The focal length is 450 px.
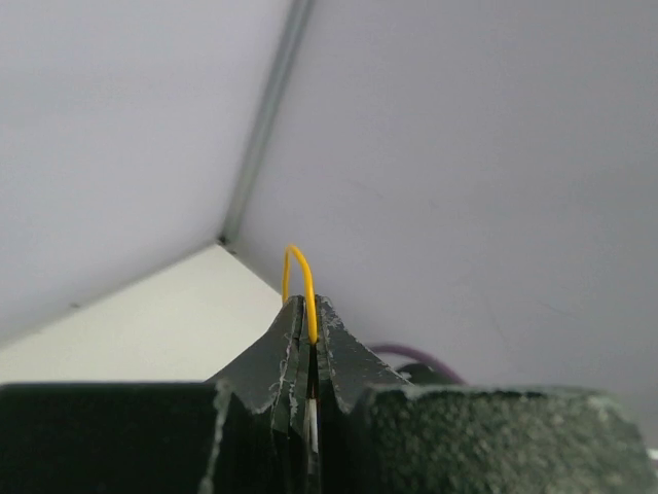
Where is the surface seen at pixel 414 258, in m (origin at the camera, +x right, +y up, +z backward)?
(0.155, -0.022, -0.816)

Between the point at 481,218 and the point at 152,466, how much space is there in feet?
2.445

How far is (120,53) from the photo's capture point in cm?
54.5

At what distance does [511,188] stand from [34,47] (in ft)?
2.103

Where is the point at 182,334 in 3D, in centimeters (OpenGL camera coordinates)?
(-25.8, -15.4, -77.5)

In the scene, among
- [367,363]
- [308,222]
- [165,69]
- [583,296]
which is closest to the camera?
[367,363]

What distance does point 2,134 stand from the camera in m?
0.484

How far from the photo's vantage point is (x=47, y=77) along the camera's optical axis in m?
0.488

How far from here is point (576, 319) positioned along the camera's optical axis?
0.705 metres

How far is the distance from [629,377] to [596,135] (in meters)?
0.377

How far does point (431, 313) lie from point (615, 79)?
0.463 m

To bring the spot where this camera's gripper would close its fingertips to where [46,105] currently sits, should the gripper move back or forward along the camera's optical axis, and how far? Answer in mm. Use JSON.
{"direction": "forward", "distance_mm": 358}

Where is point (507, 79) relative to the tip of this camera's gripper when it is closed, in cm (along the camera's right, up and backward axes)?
(25.7, 25.6, -48.7)

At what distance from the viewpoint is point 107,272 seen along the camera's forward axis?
775 millimetres

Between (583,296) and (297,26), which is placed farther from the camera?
(297,26)

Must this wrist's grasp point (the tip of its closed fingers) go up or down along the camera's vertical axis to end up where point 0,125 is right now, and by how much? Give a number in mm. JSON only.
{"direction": "up", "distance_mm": 153}

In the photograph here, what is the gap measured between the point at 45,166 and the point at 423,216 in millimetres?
570

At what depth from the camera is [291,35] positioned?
772 mm

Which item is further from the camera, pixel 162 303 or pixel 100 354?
pixel 162 303

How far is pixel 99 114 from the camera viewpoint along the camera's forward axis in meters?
0.572

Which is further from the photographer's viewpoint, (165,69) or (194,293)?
(194,293)

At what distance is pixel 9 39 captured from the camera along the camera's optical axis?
435 millimetres

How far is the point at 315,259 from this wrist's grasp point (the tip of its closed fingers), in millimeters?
793

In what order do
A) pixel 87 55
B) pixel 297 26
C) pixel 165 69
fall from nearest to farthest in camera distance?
pixel 87 55, pixel 165 69, pixel 297 26

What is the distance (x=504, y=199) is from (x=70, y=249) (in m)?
0.673

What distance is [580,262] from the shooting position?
67.2 centimetres

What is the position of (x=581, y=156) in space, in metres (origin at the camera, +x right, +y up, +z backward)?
(0.349, 0.124, -0.622)
